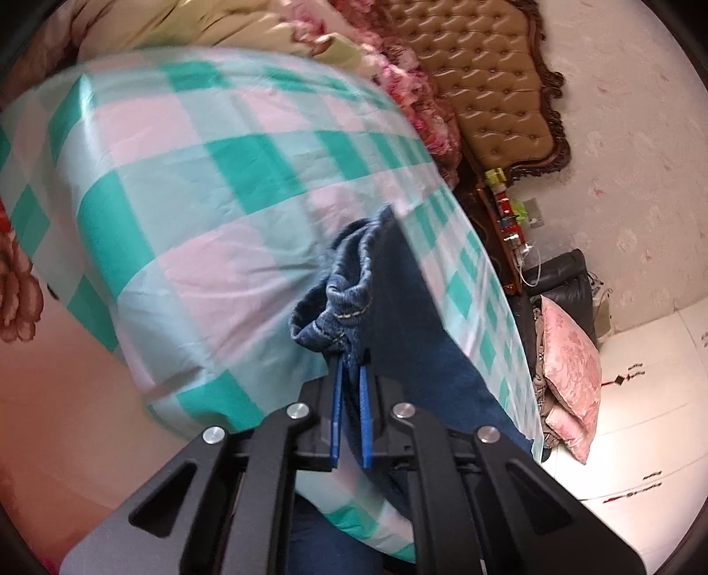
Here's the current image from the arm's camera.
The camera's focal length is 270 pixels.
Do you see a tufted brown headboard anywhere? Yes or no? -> Yes.
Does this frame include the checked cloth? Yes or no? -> Yes.
